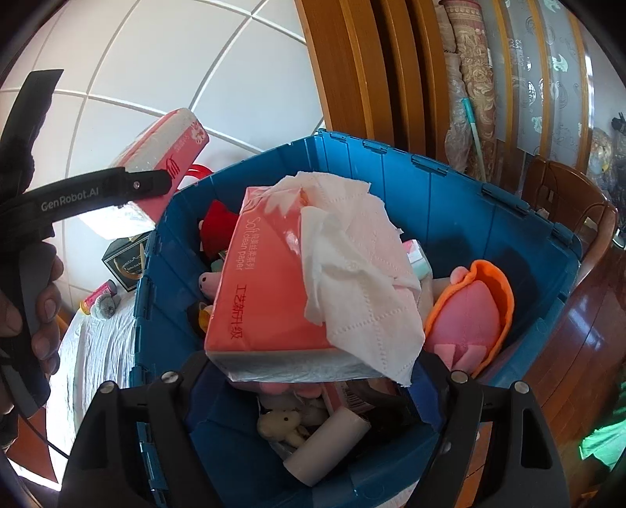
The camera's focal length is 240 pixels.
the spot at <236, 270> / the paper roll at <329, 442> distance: 213 mm
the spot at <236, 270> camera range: 95 mm
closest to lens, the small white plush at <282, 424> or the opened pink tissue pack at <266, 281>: The opened pink tissue pack
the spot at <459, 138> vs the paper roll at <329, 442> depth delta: 543 mm
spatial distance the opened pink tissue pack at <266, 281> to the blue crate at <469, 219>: 272 mm
